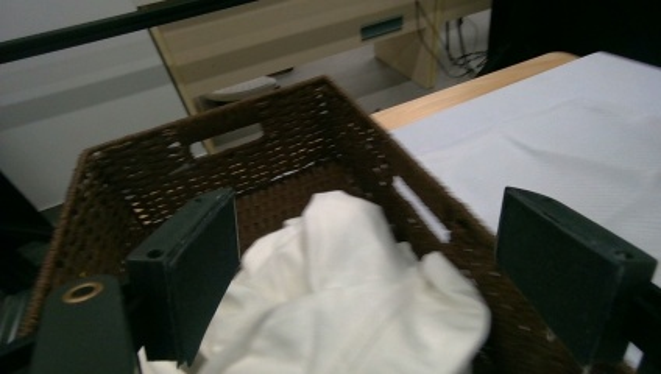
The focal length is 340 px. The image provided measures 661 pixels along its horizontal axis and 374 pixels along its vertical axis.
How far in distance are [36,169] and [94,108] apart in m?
0.325

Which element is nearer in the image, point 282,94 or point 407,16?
point 282,94

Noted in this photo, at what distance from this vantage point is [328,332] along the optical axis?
0.639 ft

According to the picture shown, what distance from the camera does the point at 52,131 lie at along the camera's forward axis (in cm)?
118.1

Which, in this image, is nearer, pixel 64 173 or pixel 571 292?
pixel 571 292

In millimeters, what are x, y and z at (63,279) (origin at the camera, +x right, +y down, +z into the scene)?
(-181, 63, 227)

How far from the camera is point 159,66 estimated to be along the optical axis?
46.90 inches

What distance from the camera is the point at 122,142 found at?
13.13 inches

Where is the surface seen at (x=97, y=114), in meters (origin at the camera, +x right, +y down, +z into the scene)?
(-0.836, -0.261, 1.203)

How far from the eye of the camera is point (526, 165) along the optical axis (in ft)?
1.304

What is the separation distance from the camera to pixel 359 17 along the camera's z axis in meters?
1.401

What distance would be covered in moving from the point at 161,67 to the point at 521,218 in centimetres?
135.7

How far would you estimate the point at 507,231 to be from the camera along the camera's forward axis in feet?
0.306

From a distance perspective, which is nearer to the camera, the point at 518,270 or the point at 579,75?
the point at 518,270

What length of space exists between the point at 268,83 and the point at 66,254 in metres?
1.671

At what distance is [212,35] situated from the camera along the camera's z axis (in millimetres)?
1219

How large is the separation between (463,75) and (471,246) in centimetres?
172.8

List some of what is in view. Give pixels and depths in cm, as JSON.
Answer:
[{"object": "crumpled white cloths", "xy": [342, 296], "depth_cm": 20.9}]
